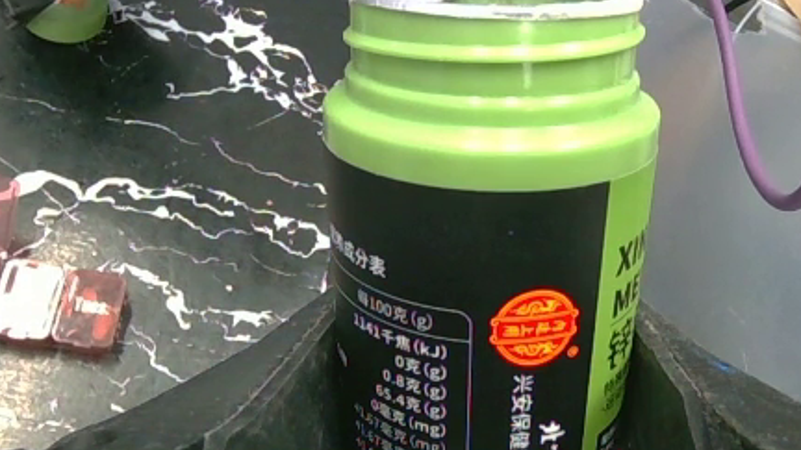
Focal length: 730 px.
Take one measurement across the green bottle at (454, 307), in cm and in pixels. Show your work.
Real span ≈ 4.4 cm
Edges: (338, 307), (636, 307)
Apparent span = 636 - 338 = 298 px
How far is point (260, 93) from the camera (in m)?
0.485
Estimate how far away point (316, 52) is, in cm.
51.7
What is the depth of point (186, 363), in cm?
40.0
